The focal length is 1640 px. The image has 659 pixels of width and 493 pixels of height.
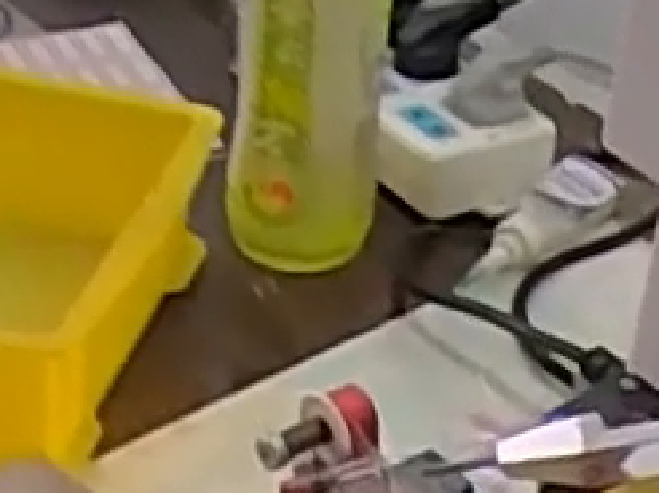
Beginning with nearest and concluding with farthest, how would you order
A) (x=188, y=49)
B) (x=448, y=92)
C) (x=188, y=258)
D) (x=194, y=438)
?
(x=194, y=438) < (x=188, y=258) < (x=448, y=92) < (x=188, y=49)

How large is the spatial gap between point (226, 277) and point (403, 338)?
0.278 feet

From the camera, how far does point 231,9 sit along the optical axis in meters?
0.90

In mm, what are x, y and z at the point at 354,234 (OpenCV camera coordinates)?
(12, -5, 738)

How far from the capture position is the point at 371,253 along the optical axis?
74.8cm

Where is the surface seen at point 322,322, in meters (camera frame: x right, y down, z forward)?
(-0.003, 0.032, 0.695)

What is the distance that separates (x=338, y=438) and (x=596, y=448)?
0.07 metres

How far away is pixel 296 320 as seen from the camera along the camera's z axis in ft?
2.30

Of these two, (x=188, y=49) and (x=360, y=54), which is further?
(x=188, y=49)

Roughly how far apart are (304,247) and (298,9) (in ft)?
0.40

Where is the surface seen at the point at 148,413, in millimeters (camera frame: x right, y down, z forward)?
(-72, 67, 660)

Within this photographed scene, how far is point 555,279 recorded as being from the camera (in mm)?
761

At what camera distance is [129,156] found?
0.70 metres

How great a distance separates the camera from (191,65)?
922 millimetres

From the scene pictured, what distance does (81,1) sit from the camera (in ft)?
3.13

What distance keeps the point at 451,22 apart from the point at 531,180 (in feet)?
0.34

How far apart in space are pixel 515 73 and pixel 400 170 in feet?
0.25

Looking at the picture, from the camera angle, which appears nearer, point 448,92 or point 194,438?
point 194,438

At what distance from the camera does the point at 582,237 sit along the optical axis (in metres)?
0.77

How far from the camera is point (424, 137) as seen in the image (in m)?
0.78

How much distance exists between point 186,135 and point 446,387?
150mm

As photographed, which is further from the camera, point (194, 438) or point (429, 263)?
point (429, 263)

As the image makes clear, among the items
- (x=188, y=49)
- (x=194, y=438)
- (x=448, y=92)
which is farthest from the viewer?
(x=188, y=49)
